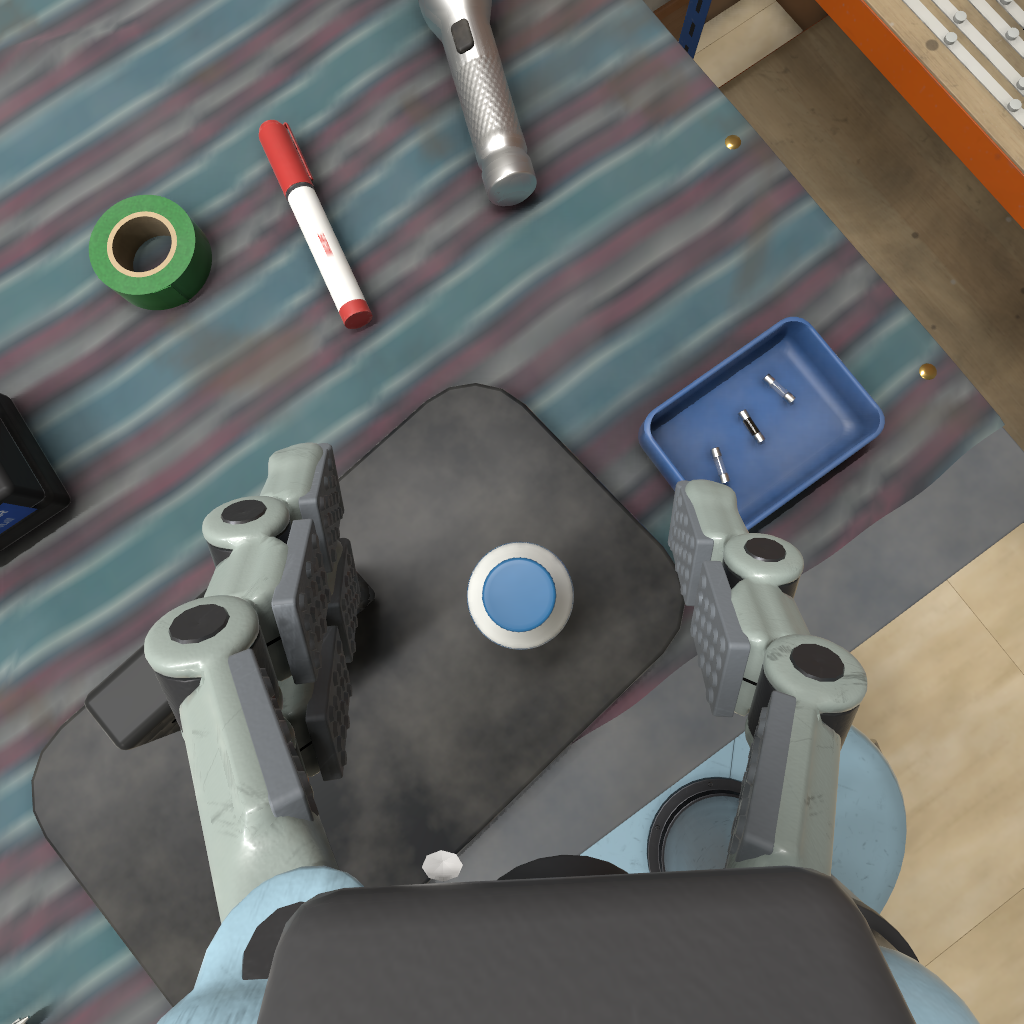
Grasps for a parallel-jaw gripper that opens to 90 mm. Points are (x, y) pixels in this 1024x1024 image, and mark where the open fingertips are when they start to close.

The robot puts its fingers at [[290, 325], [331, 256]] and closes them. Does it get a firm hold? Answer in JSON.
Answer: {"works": false, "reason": "finger_hits_object"}

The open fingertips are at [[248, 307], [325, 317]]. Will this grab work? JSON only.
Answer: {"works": false, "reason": "misses"}

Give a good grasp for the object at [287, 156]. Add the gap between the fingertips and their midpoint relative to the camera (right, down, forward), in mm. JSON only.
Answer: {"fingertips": [[287, 242], [347, 216]], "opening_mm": 39, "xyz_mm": [-117, -170, 368]}

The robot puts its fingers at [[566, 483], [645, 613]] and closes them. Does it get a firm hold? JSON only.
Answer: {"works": false, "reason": "misses"}

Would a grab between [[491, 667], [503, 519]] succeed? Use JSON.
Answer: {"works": true}

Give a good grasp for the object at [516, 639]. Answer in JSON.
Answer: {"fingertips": [[479, 658], [561, 533]]}

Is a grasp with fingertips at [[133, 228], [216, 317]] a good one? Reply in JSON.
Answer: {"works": false, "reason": "finger_hits_object"}

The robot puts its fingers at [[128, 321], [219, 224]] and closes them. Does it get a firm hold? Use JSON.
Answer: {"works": true}

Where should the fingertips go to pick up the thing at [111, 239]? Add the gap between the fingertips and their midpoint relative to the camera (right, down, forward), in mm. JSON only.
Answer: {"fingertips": [[107, 308], [208, 211]], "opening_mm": 83, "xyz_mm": [-212, -151, 367]}

